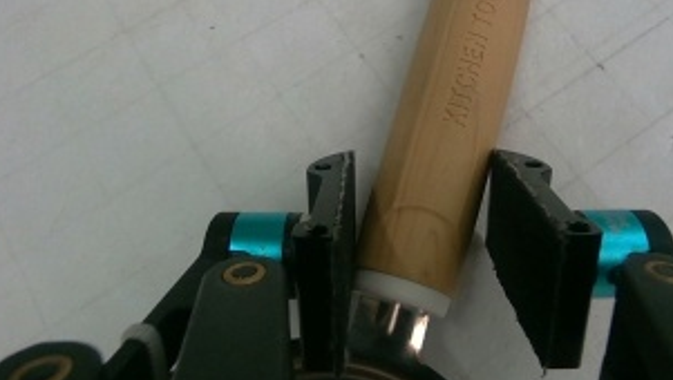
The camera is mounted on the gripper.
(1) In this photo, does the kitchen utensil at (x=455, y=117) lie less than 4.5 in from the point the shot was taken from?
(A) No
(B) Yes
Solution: (B) Yes
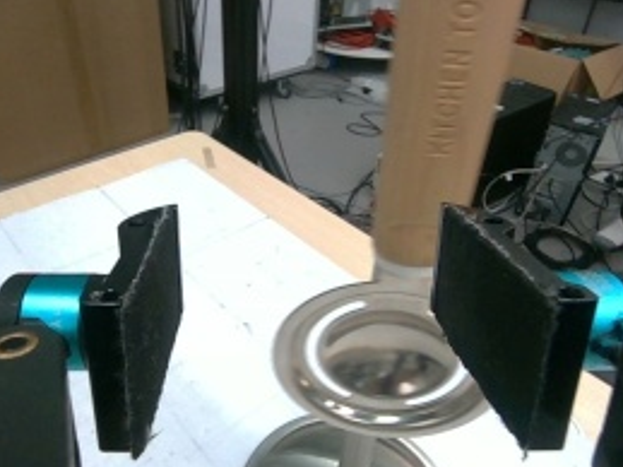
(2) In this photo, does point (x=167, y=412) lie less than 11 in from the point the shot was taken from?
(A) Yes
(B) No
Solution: (B) No
